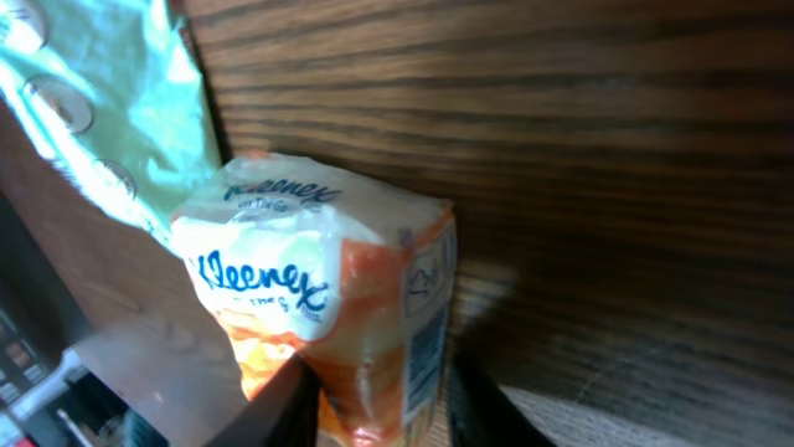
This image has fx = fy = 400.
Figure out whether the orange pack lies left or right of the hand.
left

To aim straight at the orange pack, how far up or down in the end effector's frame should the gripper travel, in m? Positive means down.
-0.04

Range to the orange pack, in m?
0.07

